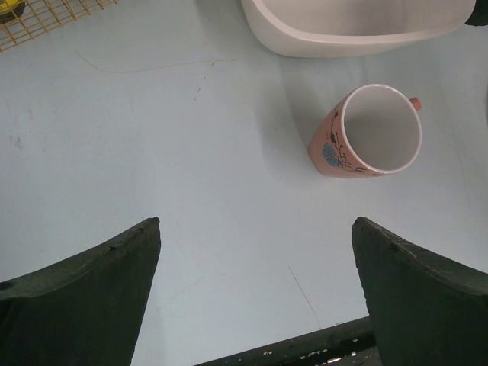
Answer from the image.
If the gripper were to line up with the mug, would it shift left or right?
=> right
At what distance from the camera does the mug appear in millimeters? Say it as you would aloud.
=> three hundred sixty millimetres
